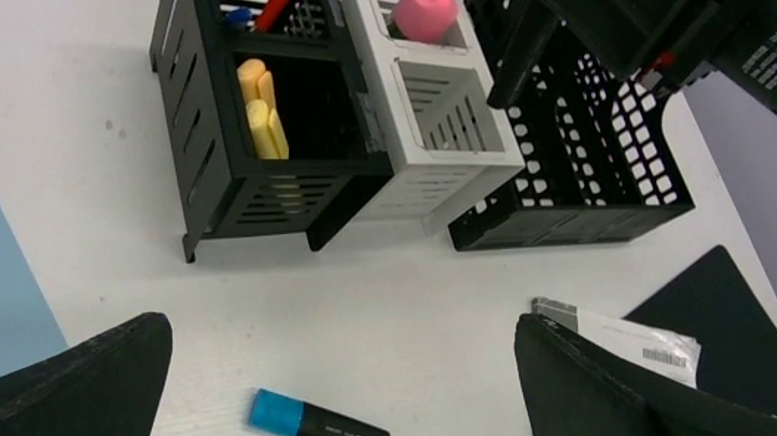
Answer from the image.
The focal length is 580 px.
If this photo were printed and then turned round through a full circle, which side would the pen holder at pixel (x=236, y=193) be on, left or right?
left

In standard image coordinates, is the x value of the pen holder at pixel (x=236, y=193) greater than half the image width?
no

